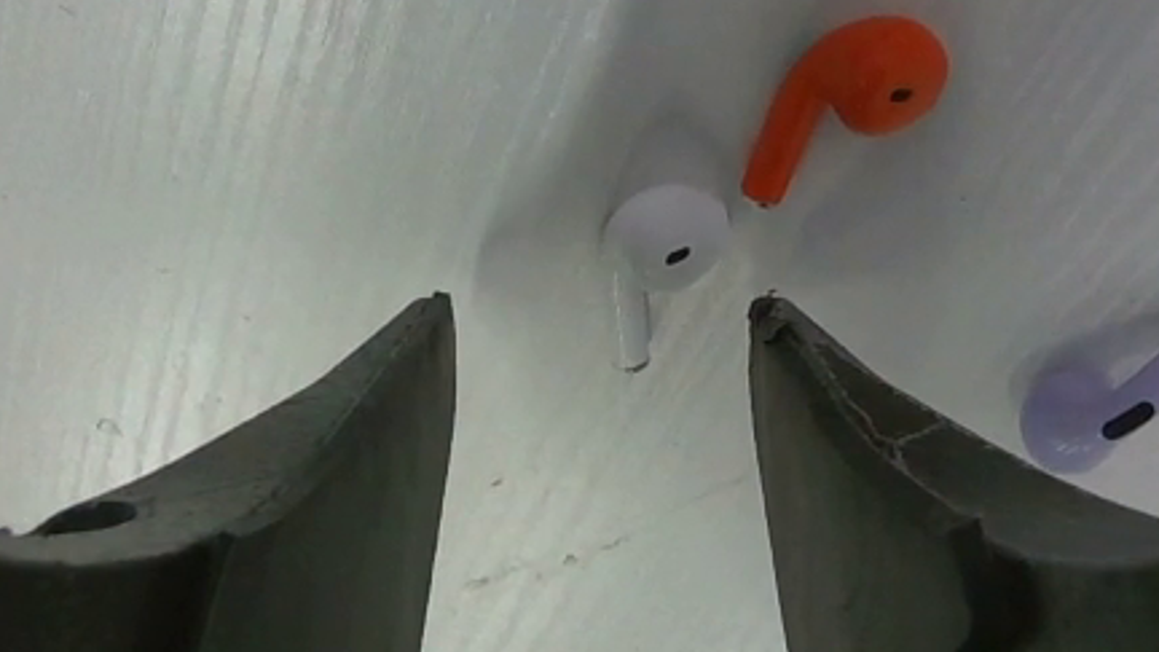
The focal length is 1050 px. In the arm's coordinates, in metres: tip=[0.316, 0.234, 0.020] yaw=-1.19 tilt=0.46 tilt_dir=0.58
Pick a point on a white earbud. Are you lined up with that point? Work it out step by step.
White earbud: at (664, 234)
Where the gripper would land: (608, 283)
Error right in the image ~ 0.008 m
Error up in the image ~ 0.010 m
Image right, in the arm's axes = (cos(yaw), sin(yaw)) = (cos(-1.19), sin(-1.19)) = (0.372, -0.928)
Image up, in the arm's axes = (-sin(yaw), cos(yaw)) = (0.928, 0.372)
Move = error right * image right + error up * image up = 0.008 * (0.372, -0.928) + 0.010 * (0.928, 0.372) = (0.012, -0.004) m
Goal = tip + move = (0.316, 0.234) + (0.012, -0.004) = (0.328, 0.230) m
Distance to move = sqrt(0.012**2 + (-0.004)**2) = 0.013 m
Lined up (within 0.02 m)? 0.013 < 0.02, so yes
